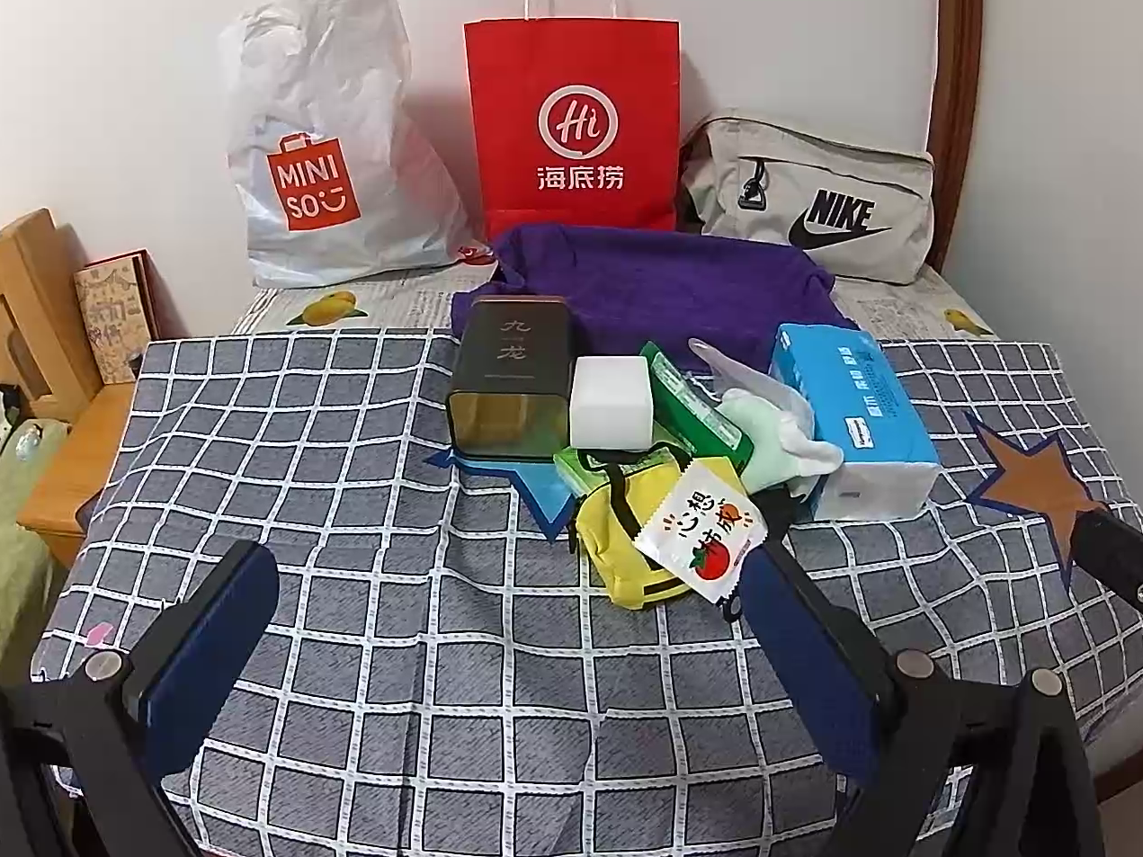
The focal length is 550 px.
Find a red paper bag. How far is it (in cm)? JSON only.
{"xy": [575, 124], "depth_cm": 54.4}
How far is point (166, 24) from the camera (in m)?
0.529
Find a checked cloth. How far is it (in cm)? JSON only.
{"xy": [359, 448], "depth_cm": 39.0}
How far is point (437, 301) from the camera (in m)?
0.560
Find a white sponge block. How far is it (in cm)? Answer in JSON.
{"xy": [611, 403], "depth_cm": 32.4}
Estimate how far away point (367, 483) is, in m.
0.364
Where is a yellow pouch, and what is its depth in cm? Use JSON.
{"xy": [622, 535], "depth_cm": 29.3}
